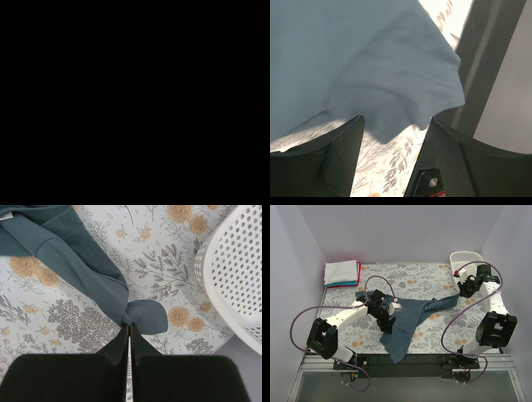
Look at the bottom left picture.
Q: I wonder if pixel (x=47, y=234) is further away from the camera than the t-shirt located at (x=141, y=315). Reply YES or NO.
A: YES
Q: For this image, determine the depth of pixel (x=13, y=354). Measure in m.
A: 0.30 metres
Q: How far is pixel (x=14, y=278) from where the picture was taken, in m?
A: 0.26 metres
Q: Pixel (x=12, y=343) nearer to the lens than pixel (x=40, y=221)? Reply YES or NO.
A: NO
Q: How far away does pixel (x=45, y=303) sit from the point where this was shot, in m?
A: 0.28 metres
